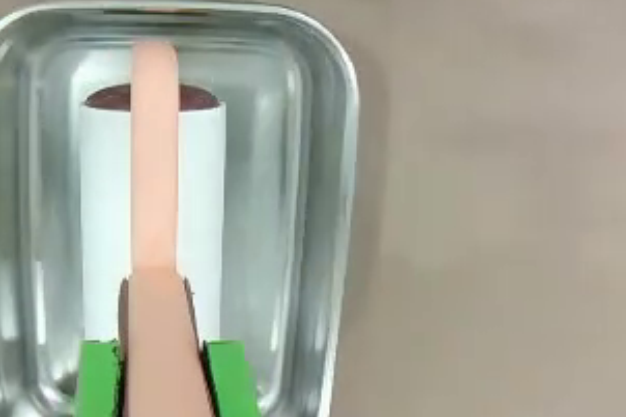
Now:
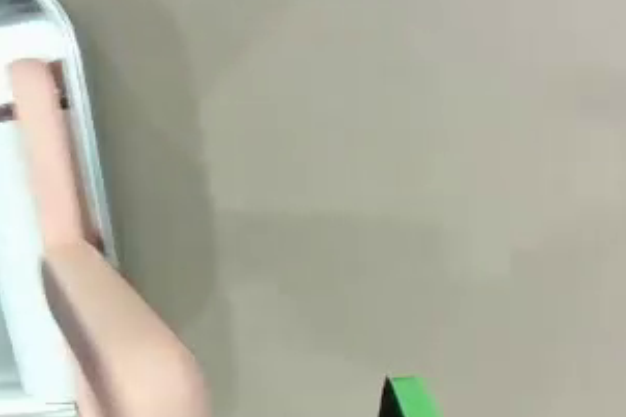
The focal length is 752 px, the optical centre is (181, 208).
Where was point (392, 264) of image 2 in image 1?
[509, 318]
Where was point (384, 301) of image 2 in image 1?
[495, 348]
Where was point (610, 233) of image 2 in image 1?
out of view
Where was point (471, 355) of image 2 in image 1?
[548, 400]
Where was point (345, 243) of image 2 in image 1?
[477, 296]
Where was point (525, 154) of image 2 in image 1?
[624, 244]
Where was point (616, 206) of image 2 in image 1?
out of view
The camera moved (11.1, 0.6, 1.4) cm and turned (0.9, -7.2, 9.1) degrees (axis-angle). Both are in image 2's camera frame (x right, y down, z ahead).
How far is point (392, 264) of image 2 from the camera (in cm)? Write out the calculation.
Same point in image 1: (509, 318)
Lens distortion: too large to triangulate
Estimated depth ≈ 27.7 cm
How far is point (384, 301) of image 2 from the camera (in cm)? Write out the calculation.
Same point in image 1: (495, 348)
Lens distortion: too large to triangulate
Estimated depth ≈ 28.0 cm
